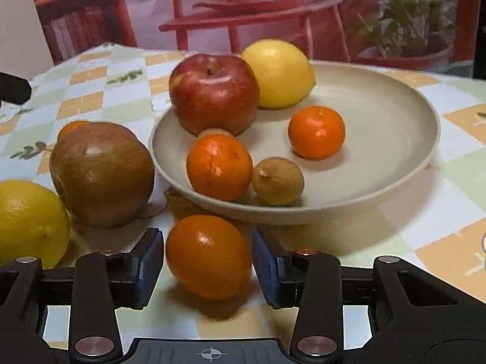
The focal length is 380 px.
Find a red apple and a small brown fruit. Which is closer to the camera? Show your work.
Red apple: at (214, 91), depth ≈ 24.4 cm
Small brown fruit: at (278, 182), depth ≈ 19.2 cm
Compare the depths: 19.2 < 24.4
Answer: small brown fruit
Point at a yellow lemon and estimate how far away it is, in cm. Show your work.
Location: (284, 73)
Edges: (268, 38), (292, 105)
Span in the image = √((292 - 268)² + (105 - 38)²) = 71 px
Actual span ≈ 5.6 cm
Distance = focal length · actual span / span in the image = 380 · 5.6 / 71 = 30.0 cm
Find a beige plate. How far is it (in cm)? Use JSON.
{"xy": [391, 123], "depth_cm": 24.8}
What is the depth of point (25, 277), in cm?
7.8
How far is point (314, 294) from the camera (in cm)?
7.5
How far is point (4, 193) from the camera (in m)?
0.180
